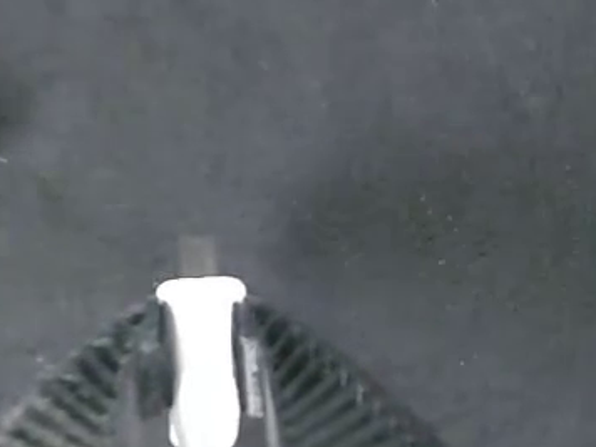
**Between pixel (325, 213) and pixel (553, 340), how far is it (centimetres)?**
5.9 centimetres.

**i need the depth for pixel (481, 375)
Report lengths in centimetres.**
17.4 centimetres.

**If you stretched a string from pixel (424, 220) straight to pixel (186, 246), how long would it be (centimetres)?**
5.1 centimetres.

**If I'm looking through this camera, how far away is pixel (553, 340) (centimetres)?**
17.3 centimetres.

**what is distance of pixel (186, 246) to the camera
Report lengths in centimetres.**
16.2 centimetres.

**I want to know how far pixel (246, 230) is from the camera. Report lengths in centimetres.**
16.2 centimetres.

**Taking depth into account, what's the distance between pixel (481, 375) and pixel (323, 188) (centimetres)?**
5.6 centimetres.

